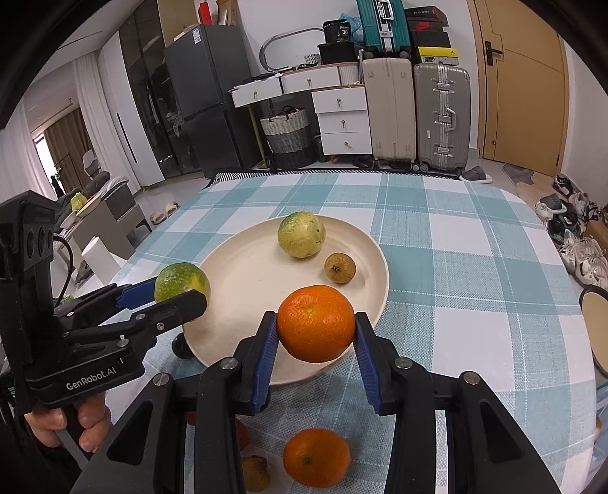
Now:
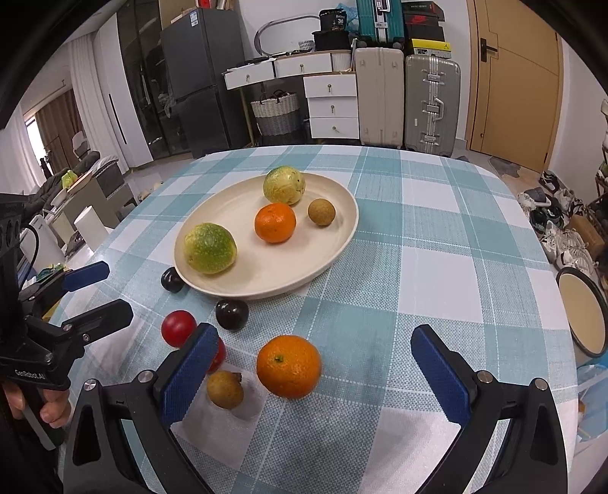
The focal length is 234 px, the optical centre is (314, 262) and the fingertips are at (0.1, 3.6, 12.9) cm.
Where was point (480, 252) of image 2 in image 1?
[514, 305]
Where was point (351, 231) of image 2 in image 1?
[382, 299]
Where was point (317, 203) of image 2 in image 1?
[338, 257]
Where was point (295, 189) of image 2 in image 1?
[314, 241]
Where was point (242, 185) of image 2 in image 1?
[255, 229]
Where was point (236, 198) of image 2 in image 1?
[250, 244]
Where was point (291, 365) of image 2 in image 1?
[320, 466]
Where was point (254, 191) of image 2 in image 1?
[268, 237]
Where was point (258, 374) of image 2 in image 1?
[286, 469]
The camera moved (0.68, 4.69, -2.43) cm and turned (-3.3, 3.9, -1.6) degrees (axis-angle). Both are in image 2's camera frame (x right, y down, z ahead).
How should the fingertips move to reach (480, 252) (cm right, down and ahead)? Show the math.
In image 1: (514, 305)
Lens distortion: too large to triangulate
Depth ~ 19.8 cm
Right of the camera ~ 17.1 cm
Down from the camera ~ -1.1 cm
Offset = (right, down, depth) - fingertips = (17.1, -1.1, 19.8) - (0.1, 3.6, 12.9) = (17.0, -4.7, 6.9) cm
Would closing now pinch that exact spot? no
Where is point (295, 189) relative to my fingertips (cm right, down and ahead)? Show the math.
In image 1: (314, 241)
Lens distortion: too large to triangulate
Depth ~ 25.3 cm
Right of the camera ~ -2.2 cm
Down from the camera ~ -8.2 cm
Offset = (right, down, depth) - fingertips = (-2.2, -8.2, 25.3) - (0.1, 3.6, 12.9) = (-2.3, -11.8, 12.4) cm
Would closing now pinch that exact spot? no
